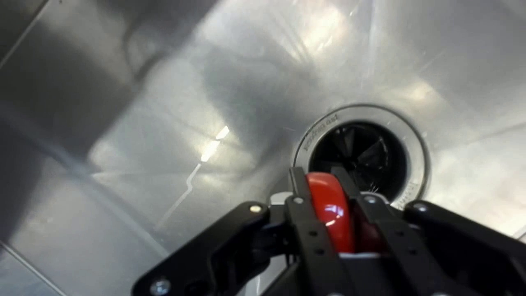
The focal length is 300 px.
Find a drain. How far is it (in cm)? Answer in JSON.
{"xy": [362, 140], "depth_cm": 27.8}
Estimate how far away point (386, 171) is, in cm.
28.2
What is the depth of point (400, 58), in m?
0.247
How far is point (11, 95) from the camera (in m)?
0.261
